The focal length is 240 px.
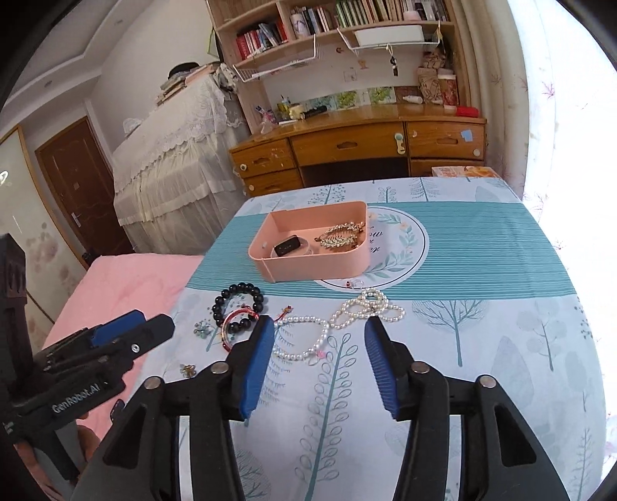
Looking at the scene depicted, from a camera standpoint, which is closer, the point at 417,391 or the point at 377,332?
the point at 417,391

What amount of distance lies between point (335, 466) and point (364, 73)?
5.982 feet

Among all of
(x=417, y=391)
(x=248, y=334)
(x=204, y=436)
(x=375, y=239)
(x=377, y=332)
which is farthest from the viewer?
(x=375, y=239)

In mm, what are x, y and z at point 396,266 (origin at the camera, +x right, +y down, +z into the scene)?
(127, 5, 376)

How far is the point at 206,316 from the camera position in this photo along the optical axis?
0.393 metres

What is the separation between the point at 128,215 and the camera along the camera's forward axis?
1.805m

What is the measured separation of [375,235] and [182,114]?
1.645m

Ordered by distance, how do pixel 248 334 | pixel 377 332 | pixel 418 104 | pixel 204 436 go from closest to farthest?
pixel 204 436 → pixel 377 332 → pixel 248 334 → pixel 418 104

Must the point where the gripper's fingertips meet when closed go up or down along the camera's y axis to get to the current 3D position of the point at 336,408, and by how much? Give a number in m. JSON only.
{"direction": "down", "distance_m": 0.131}

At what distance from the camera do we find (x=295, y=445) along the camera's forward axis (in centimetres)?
21.3

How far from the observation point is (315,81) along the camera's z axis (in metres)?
1.311

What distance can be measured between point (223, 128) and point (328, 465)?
66.16 inches

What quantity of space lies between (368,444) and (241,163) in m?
1.450

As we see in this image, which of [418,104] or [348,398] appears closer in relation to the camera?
[348,398]

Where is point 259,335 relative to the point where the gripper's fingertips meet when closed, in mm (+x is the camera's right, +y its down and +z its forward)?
(-27, -6, -32)

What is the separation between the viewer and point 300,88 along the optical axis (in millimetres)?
1371

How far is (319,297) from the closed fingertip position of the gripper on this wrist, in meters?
0.242

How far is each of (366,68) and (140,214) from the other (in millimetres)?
2206

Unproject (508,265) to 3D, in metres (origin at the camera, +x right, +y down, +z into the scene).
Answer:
(0.317, 0.002, 0.304)

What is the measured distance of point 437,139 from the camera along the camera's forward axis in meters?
0.910

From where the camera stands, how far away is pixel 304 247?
465mm

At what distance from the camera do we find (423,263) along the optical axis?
36.4 centimetres

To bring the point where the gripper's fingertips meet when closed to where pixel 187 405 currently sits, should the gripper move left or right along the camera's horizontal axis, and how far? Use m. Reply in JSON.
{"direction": "left", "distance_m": 0.045}

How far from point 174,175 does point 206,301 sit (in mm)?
1400

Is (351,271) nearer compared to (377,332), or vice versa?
(377,332)

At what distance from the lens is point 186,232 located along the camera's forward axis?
5.519 ft

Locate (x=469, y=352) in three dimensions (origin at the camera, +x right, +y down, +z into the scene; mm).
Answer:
(187, 110, 236)
